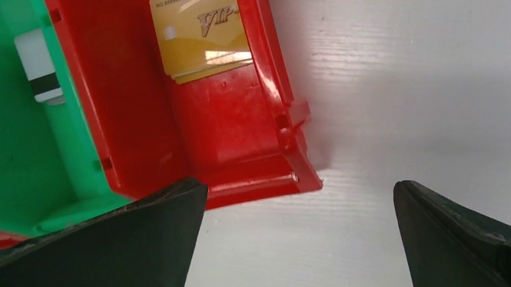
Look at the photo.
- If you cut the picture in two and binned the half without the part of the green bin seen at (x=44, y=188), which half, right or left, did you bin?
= right
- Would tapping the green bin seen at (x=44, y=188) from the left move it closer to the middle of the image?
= yes
